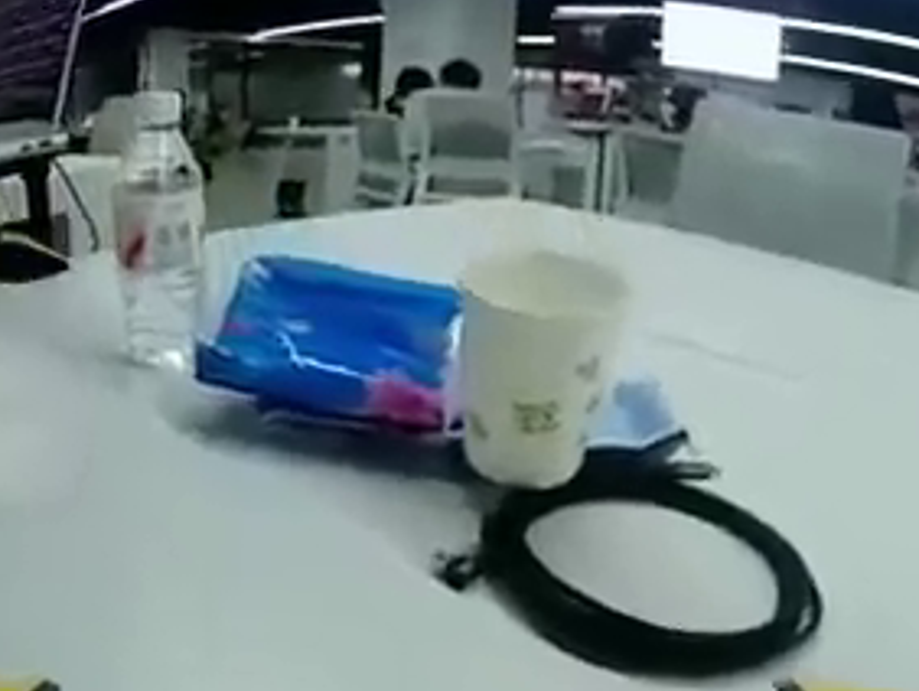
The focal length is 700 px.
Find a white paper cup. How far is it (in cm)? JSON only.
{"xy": [542, 327], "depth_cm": 24.8}
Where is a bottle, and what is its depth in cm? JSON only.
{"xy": [158, 203], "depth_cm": 40.2}
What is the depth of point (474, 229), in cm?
96.5
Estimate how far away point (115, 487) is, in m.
0.304
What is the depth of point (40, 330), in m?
0.510
